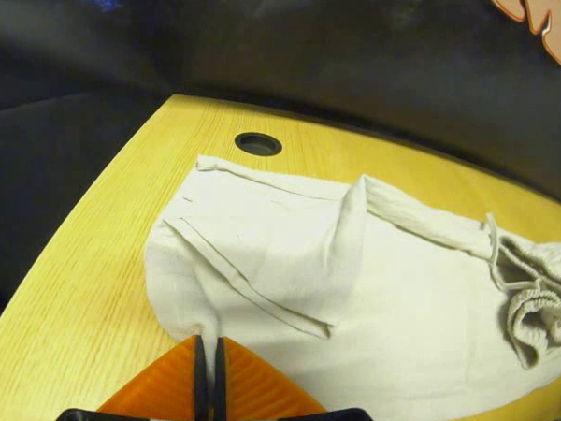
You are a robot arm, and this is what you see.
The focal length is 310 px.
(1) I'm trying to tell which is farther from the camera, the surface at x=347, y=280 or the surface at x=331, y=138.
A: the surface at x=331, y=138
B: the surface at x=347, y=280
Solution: A
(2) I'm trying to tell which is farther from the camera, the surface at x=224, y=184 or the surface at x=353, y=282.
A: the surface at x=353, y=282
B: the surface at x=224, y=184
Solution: B
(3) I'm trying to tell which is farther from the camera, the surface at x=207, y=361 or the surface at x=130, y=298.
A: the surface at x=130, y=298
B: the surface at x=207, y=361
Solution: A
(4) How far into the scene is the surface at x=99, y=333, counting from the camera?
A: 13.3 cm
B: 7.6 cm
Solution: A
